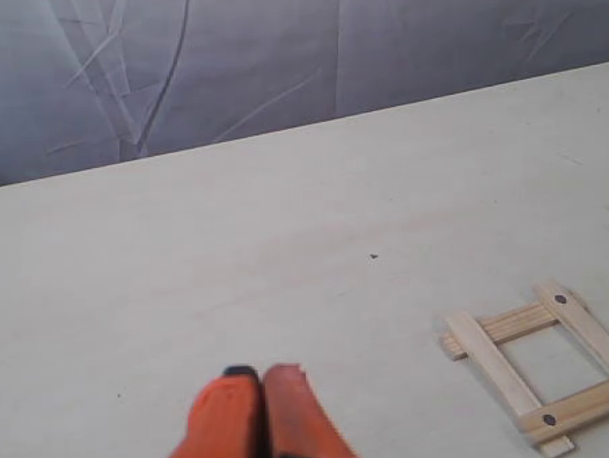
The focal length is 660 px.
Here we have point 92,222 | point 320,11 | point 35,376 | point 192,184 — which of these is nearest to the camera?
point 35,376

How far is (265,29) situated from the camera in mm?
748

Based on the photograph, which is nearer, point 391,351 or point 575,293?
point 391,351

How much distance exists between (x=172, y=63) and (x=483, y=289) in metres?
0.426

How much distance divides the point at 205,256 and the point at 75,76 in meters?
0.305

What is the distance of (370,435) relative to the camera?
0.421 m

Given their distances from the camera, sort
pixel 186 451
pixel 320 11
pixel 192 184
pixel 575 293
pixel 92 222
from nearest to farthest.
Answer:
pixel 186 451 → pixel 575 293 → pixel 92 222 → pixel 192 184 → pixel 320 11

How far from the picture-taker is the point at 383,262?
537 millimetres

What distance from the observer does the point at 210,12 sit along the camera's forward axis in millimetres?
712

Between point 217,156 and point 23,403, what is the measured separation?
300 mm

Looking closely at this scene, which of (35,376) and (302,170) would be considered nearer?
(35,376)

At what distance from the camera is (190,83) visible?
76.2 centimetres

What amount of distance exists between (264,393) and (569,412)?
1.217 ft

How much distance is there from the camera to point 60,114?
2.412 feet

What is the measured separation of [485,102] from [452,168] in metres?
0.131

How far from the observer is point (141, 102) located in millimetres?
757

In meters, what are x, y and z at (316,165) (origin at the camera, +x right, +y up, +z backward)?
(0.011, 0.060, -0.634)

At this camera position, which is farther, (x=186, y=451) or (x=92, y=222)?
(x=92, y=222)

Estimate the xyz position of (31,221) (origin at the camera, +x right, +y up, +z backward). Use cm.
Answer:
(-23.7, 0.7, -56.5)

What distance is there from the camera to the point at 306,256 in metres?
0.540

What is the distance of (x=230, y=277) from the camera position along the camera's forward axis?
0.520 meters

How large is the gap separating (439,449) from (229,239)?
0.236 metres

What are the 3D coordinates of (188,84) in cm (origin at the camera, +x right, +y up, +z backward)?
(-13.3, 16.6, -76.3)
